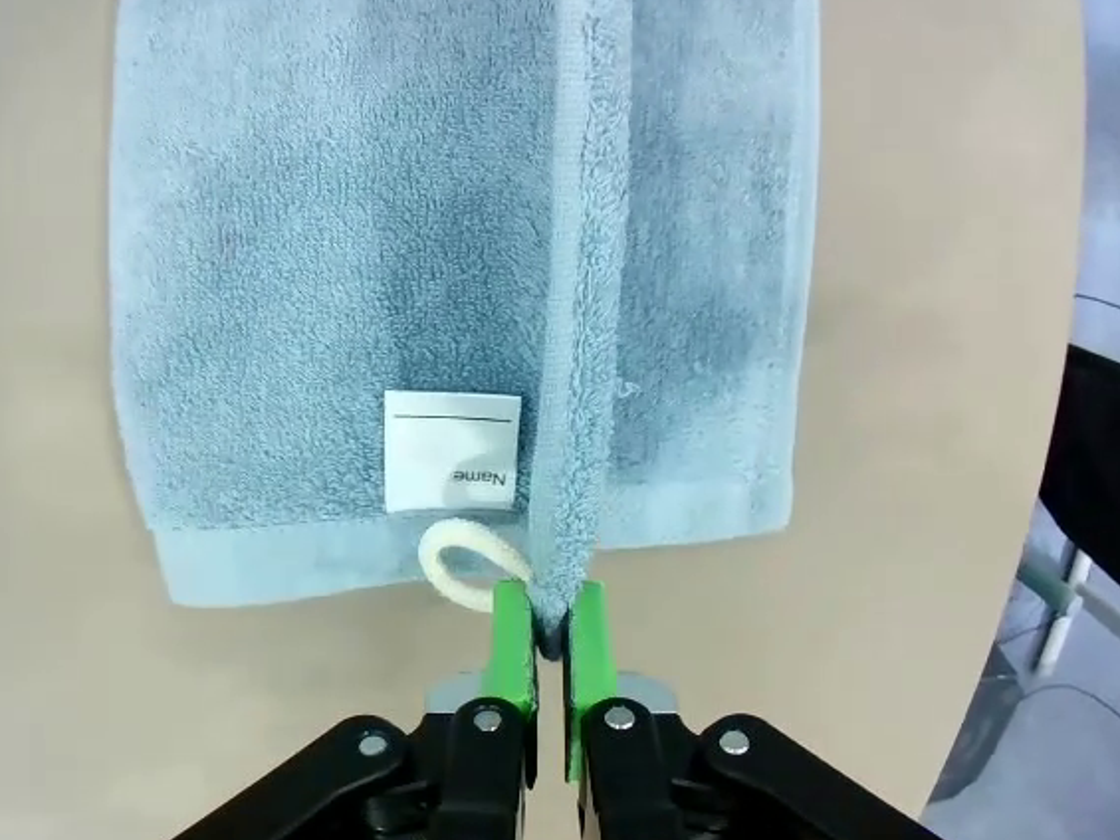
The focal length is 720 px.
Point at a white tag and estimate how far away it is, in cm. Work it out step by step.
Location: (452, 448)
Edges: (385, 452), (518, 452)
Apparent size = 518 - 385 = 133 px
Real size ≈ 3.4 cm
Depth = focal length · real size / apparent size = 720 · 3.4 / 133 = 18.4 cm
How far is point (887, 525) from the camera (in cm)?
21.2
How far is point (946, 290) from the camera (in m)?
0.19
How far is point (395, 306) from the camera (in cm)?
17.4
